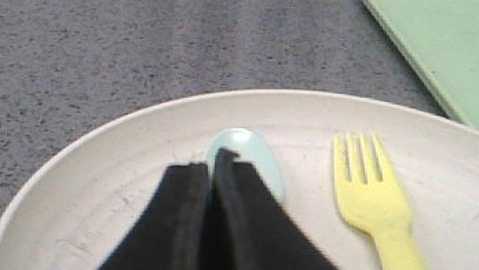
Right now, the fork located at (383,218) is 0.145 metres from the gripper tips.
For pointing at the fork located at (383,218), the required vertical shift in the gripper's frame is down.
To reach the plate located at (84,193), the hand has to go left.
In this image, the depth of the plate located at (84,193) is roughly 0.237 metres.
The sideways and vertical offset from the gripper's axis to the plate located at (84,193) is 0.042 metres left and 0.057 metres down.
